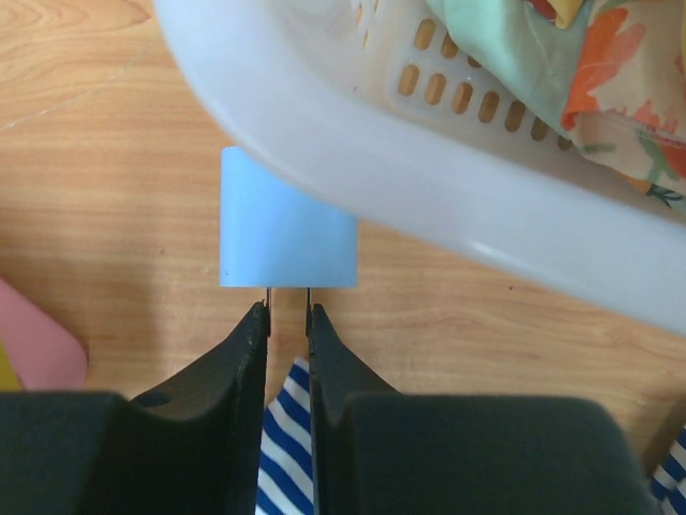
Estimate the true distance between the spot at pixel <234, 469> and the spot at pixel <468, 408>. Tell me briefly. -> About 5.6 cm apart.
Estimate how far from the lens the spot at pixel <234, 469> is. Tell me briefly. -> Looks like 7.6 cm.
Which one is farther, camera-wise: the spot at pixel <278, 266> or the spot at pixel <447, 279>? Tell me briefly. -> That would be the spot at pixel <447, 279>.
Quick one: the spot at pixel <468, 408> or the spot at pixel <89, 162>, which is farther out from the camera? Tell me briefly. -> The spot at pixel <89, 162> sits farther back.
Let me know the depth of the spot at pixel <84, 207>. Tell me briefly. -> About 15.6 cm from the camera.
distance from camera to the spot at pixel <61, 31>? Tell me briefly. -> Roughly 15.2 cm from the viewpoint.
